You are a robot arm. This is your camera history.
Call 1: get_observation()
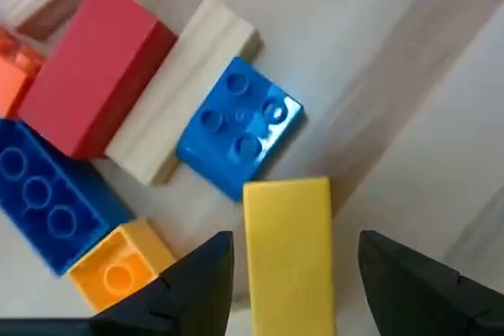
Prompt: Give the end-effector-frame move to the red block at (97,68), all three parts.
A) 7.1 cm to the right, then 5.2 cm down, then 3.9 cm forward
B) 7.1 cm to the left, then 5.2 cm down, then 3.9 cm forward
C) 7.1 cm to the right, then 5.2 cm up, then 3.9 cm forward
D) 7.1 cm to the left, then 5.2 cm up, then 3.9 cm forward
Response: D) 7.1 cm to the left, then 5.2 cm up, then 3.9 cm forward

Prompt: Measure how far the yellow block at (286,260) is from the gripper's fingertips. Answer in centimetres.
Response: 1.4 cm.

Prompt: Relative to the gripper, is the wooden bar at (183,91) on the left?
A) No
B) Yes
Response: B) Yes

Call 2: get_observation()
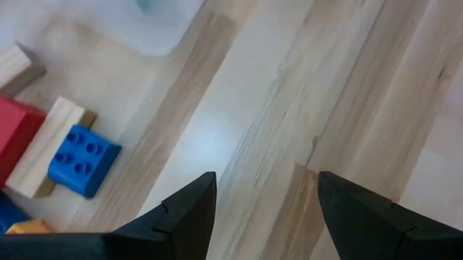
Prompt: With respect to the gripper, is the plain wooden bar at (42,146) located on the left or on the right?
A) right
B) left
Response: B) left

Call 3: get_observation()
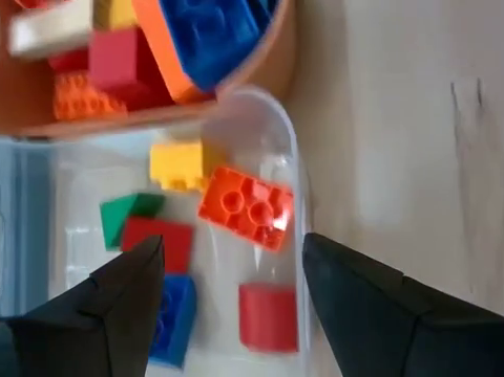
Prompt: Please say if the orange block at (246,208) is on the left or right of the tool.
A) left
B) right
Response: B) right

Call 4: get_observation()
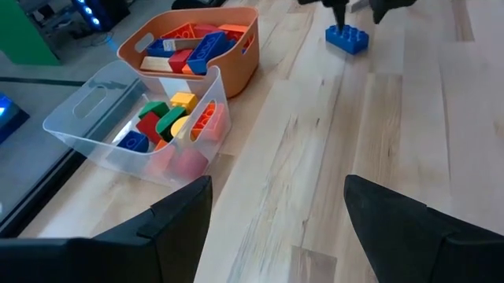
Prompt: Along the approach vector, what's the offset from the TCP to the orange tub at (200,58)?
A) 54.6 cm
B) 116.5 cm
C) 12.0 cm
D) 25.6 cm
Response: D) 25.6 cm

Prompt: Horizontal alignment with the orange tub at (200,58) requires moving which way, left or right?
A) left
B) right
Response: A) left

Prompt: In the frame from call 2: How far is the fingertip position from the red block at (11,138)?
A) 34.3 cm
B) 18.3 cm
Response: B) 18.3 cm

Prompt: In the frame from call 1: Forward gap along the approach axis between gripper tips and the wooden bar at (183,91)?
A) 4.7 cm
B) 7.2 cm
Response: A) 4.7 cm

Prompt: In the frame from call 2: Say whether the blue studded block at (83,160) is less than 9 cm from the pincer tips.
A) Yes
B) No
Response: B) No

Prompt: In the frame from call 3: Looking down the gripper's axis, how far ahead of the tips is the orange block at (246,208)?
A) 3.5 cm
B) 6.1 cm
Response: B) 6.1 cm

